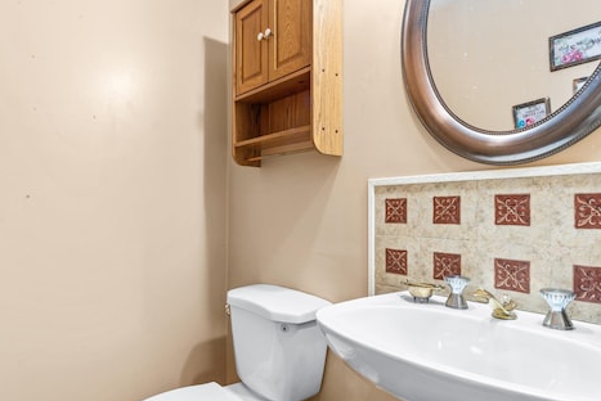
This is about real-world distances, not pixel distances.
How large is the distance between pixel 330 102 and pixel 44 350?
4.35 ft

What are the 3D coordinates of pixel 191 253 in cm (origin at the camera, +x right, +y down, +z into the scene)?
(-50, 24, 163)

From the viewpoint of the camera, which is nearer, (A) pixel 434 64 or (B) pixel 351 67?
(A) pixel 434 64

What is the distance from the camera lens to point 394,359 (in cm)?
61

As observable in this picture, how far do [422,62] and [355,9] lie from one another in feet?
1.10

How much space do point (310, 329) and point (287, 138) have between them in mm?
672

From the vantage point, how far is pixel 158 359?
151cm

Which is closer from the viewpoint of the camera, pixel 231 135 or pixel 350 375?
pixel 350 375

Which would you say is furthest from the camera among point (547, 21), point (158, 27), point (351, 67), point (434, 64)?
point (158, 27)

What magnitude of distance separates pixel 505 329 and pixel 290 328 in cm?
64

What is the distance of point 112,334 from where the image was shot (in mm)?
1396

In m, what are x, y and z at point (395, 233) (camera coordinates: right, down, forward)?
(0.28, 0.10, 1.12)

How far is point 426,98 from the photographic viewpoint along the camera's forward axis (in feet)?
3.48

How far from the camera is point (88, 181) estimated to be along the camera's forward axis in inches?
53.4

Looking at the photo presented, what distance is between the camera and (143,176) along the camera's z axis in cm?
150

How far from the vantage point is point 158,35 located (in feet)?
5.11

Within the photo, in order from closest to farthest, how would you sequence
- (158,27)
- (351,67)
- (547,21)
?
(547,21), (351,67), (158,27)

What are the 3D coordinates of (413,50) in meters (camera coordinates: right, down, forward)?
(0.32, -0.42, 1.10)

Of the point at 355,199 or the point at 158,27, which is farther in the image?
the point at 158,27

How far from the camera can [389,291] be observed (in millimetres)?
1135

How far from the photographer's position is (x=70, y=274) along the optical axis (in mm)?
1311

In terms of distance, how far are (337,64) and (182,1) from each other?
0.85 meters

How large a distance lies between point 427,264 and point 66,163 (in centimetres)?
128
